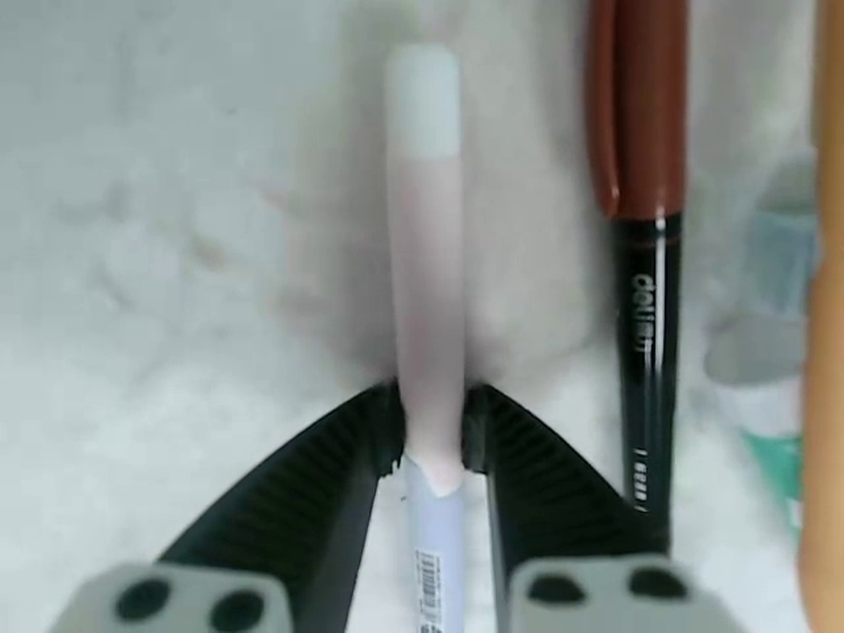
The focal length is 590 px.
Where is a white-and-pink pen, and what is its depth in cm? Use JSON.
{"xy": [423, 71], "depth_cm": 10.7}
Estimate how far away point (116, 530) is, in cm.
14.9
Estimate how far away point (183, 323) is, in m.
0.13
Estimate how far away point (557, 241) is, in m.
0.13
